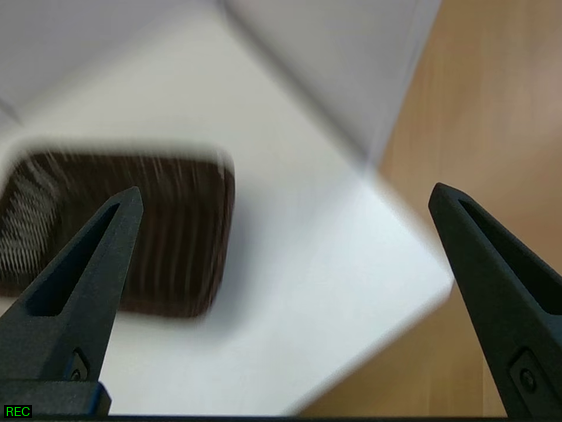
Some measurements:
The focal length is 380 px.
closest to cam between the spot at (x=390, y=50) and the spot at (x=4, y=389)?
The spot at (x=4, y=389)
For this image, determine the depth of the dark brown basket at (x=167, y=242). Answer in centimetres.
50.1 centimeters
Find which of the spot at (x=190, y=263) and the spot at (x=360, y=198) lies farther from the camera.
The spot at (x=360, y=198)
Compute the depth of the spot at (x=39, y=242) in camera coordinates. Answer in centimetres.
45.5 centimeters
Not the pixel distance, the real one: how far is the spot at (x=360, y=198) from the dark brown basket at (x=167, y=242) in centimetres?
29.7 centimeters
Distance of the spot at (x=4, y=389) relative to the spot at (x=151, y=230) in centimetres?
47.9 centimeters
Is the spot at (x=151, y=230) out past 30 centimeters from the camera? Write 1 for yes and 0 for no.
1
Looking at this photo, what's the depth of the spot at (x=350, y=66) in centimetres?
55.2 centimeters
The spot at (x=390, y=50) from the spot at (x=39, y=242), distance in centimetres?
51.9 centimeters
